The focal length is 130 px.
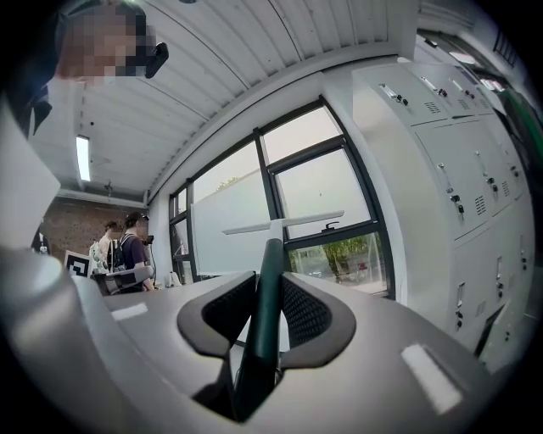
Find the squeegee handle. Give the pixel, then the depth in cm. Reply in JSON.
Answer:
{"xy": [266, 306], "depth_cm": 8.7}

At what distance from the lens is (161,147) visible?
1633mm

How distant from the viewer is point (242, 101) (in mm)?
1200

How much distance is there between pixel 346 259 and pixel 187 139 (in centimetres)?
265.2

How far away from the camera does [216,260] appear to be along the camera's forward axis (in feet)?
5.468

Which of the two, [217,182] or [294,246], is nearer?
[294,246]

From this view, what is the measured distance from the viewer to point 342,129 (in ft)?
3.263

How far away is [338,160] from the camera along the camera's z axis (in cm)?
110.2

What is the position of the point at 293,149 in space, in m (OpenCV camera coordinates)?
(0.239, -0.692, 1.321)

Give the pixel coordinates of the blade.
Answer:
(284,222)

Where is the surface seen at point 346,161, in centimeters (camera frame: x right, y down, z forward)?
(69.8, -48.0, 106.5)

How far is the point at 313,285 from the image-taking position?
80mm

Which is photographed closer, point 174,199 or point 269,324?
point 269,324

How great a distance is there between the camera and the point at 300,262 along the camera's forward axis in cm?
119.7

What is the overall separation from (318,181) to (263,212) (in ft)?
2.137

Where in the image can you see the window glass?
(316, 198)

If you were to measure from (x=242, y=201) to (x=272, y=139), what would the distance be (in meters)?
0.869

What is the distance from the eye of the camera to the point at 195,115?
1353 millimetres

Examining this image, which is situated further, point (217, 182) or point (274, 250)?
point (217, 182)

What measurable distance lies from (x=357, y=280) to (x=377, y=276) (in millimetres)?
185
